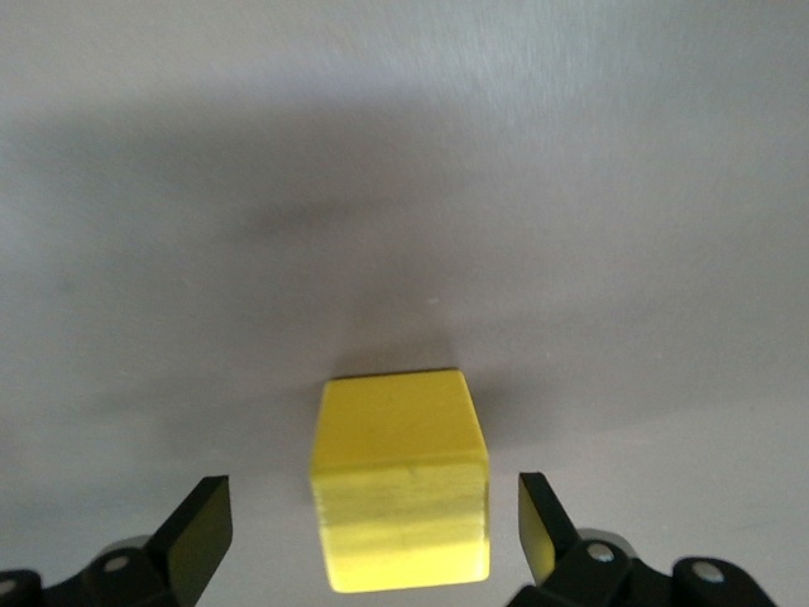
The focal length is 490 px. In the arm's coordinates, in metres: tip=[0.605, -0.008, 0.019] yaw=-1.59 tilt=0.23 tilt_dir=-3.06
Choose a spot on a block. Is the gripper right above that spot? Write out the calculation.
Block: pixel (400, 458)
Where the gripper would land: (375, 483)
Gap right in the picture ~ 0.007 m
Gap up in the picture ~ 0.027 m
Picture right, in the arm's axes = (cos(yaw), sin(yaw)) = (cos(-1.59), sin(-1.59)) = (-0.019, -1.000)
Picture up, in the arm's axes = (-sin(yaw), cos(yaw)) = (1.000, -0.019)
Move = gap right * picture right + gap up * picture up = 0.007 * (-0.019, -1.000) + 0.027 * (1.000, -0.019) = (0.027, -0.008) m
New position = tip + move = (0.605, -0.008) + (0.027, -0.008) = (0.632, -0.016) m
Length of the move = sqrt(0.027**2 + (-0.008)**2) = 0.028 m
Lined up (within 0.02 m)? 0.028 >= 0.02, so no
